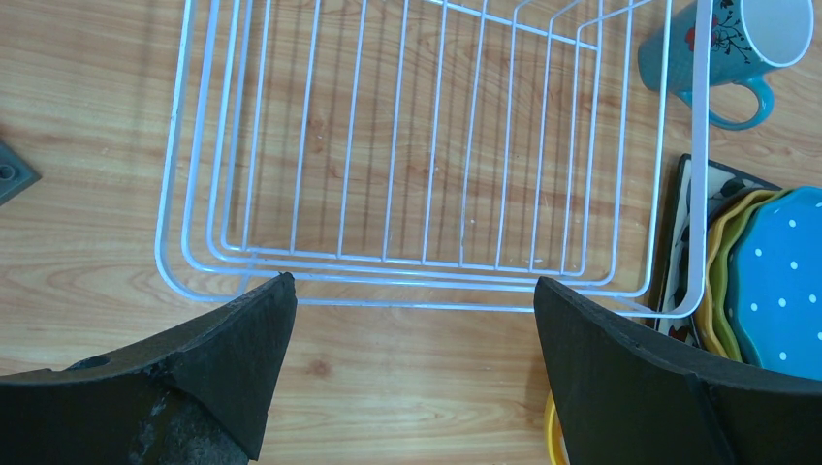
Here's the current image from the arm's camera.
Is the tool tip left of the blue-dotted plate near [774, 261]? Yes.
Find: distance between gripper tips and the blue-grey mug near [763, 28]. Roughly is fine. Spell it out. Fifteen inches.
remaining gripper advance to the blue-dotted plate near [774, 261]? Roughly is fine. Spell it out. Five inches.
